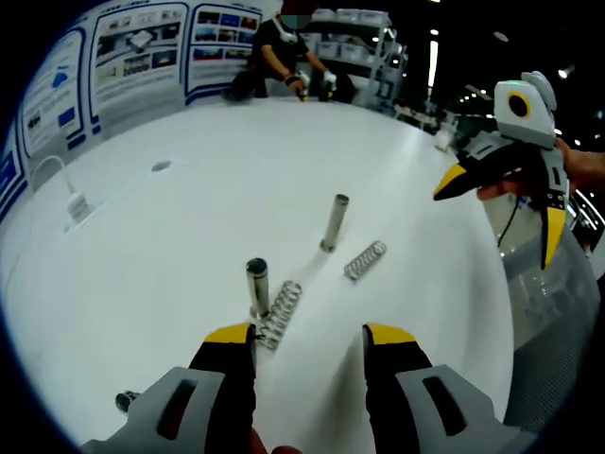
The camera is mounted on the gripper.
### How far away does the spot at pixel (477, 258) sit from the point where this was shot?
21.7 cm.

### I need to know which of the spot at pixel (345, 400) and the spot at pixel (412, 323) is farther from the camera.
The spot at pixel (412, 323).

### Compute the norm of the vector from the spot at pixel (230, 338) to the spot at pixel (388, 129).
96.9 cm.

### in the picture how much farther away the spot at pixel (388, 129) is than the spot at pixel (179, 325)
67.0 cm.

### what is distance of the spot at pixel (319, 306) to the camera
14.7 cm.

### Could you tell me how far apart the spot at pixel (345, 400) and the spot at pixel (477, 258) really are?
27.1 cm.

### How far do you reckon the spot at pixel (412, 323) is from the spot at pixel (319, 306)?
8.4 cm.

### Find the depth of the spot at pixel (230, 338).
8.5 cm.

